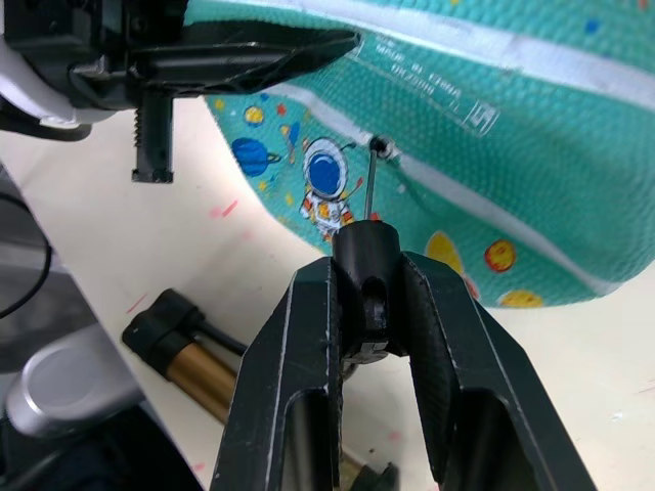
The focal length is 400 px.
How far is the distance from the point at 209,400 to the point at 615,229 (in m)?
0.22

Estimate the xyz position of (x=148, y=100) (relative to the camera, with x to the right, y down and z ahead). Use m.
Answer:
(-0.063, -0.051, 0.143)

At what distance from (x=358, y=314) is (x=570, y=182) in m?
0.06

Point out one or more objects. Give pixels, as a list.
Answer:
- needle (368, 190)

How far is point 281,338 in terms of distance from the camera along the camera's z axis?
0.225 feet

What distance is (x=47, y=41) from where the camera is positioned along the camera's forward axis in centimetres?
11.3

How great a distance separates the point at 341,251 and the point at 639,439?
0.19 meters

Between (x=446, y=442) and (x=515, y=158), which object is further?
(x=515, y=158)

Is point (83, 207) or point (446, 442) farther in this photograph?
point (83, 207)

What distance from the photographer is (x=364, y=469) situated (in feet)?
0.71

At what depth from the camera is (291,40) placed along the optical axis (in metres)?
0.12

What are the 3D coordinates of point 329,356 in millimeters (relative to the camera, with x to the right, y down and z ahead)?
(0, 18, 65)

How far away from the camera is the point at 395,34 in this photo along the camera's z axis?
10.0 cm

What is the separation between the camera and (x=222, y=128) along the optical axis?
6.73 inches

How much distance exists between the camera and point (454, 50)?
0.09m

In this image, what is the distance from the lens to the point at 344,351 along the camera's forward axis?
0.299ft

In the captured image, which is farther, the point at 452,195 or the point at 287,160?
the point at 287,160

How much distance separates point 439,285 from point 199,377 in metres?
0.20
